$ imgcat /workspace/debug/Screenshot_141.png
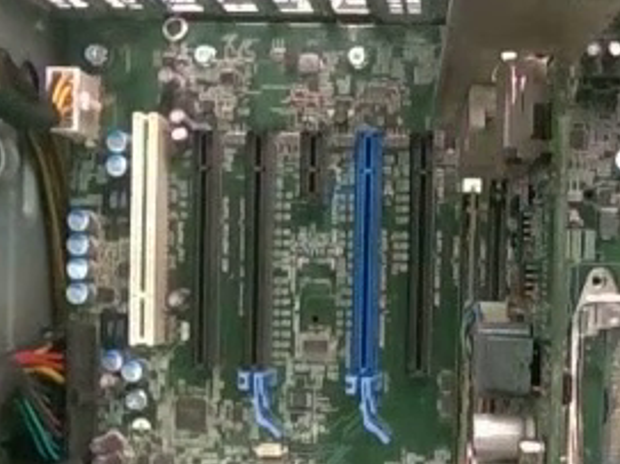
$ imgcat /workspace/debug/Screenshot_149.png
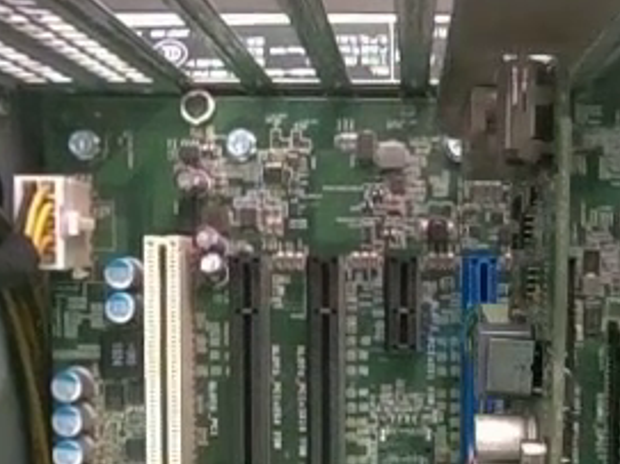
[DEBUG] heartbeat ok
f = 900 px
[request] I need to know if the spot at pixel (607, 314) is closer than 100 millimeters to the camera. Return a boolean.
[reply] False
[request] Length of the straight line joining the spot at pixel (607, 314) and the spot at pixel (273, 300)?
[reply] Just about 90 millimeters.
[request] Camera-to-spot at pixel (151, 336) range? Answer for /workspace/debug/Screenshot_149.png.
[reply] That's 235 millimeters.
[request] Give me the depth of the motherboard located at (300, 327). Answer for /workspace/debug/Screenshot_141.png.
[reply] Close to 344 millimeters.
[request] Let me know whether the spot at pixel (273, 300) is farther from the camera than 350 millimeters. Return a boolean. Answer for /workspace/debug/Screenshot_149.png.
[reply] False
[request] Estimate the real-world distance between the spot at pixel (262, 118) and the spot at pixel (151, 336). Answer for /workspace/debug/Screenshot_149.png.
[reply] About 65 millimeters, straight-line.
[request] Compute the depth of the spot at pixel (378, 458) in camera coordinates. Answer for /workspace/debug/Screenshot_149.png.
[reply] Maybe 240 millimeters.
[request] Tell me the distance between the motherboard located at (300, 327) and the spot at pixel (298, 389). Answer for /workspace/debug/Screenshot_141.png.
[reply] The distance is about 23 millimeters.
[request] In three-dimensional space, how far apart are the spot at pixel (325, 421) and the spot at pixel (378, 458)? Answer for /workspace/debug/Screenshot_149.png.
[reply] Around 19 millimeters.
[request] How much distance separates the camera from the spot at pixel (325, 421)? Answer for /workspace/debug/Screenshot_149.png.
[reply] I'd say 235 millimeters.
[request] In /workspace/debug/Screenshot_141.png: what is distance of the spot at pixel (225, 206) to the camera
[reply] Close to 352 millimeters.
